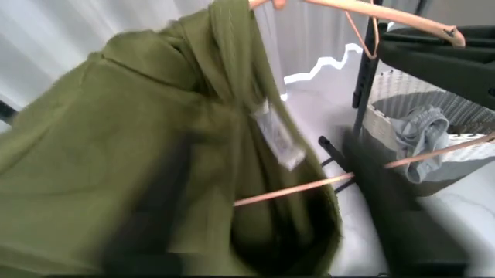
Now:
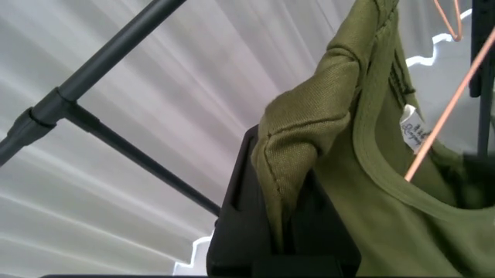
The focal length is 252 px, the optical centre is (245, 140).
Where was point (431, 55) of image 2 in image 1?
[341, 60]
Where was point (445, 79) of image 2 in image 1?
[345, 84]
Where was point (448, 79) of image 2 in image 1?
[347, 85]
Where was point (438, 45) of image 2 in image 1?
[348, 53]
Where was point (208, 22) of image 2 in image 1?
out of view
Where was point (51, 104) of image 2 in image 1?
out of view
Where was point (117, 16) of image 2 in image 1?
out of view
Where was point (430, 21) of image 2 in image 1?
[348, 29]
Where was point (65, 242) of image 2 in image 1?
out of view
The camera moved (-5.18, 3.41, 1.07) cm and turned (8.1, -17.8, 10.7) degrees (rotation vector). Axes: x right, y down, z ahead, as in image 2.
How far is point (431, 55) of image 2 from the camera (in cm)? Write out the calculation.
Match in image 1: (341, 60)
Lens distortion: small
Without the rotation = (341, 60) rotated by (-8.1, 17.8, -10.7) degrees = (422, 61)
Shift in x = 422 - 431 = -9 px, too small to triangulate
Depth by eye ≈ 140.1 cm
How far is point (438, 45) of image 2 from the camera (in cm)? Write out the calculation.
Match in image 1: (348, 53)
Lens distortion: small
Without the rotation = (348, 53) rotated by (-8.1, 17.8, -10.7) degrees = (429, 51)
Shift in x = 429 - 438 = -9 px, too small to triangulate
Depth by eye ≈ 140.5 cm
